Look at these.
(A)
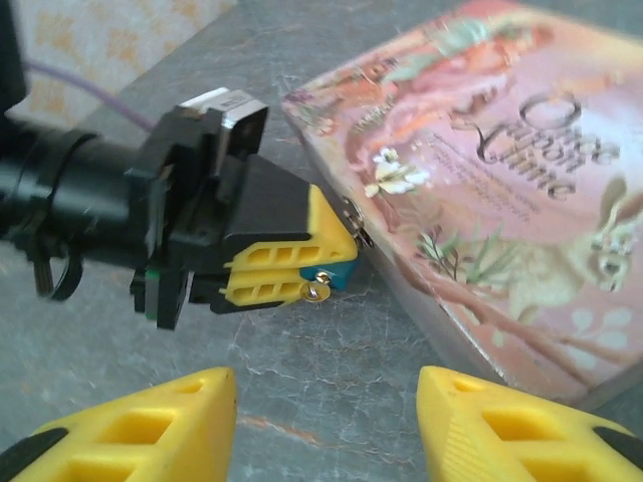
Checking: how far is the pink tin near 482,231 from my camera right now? 0.167m.
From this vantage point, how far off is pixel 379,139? 0.222m.
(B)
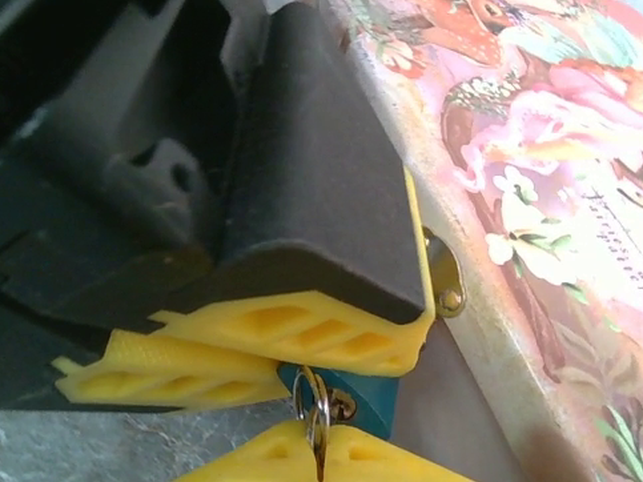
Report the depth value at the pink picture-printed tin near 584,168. 0.148m.
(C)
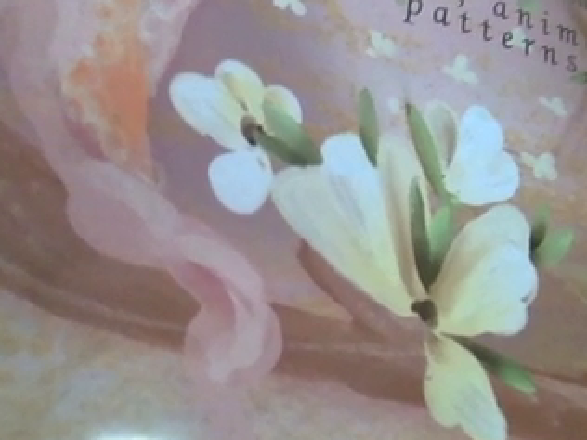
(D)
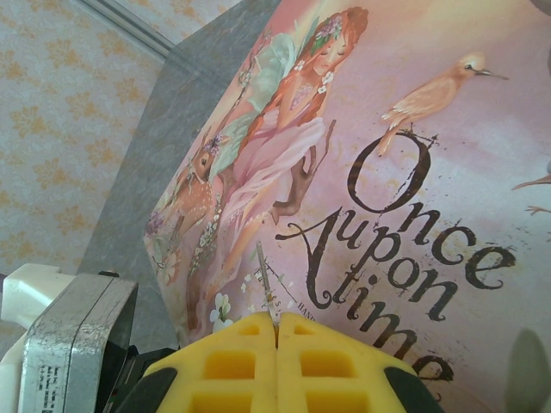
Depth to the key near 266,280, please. 0.128m.
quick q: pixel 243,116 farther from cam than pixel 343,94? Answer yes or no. Yes.
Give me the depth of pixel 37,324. 0.108m.
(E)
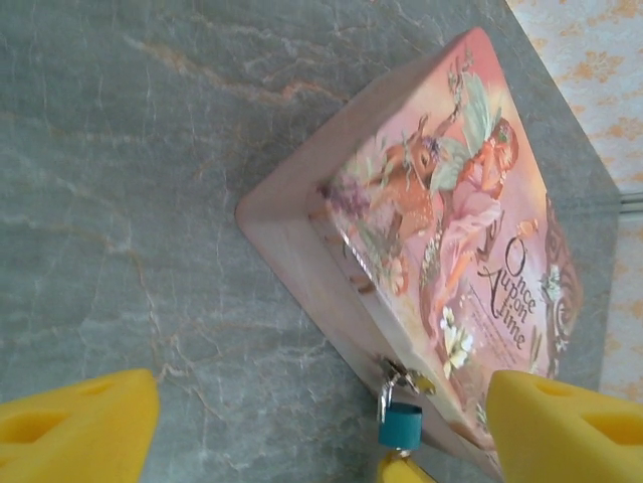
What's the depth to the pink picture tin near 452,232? 0.215m.
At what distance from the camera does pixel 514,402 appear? 0.082m.
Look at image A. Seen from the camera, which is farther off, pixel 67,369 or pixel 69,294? Pixel 67,369.
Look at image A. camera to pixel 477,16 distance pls 0.272m.
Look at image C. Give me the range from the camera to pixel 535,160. 0.076m.
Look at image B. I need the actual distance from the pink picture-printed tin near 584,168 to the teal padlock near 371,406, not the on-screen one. 0.101m.
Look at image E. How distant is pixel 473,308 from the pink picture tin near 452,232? 0.049m.
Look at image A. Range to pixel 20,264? 0.395m.
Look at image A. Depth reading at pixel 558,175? 0.173m.
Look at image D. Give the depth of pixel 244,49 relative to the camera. 0.423m.
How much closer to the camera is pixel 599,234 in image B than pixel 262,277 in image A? 0.054m.
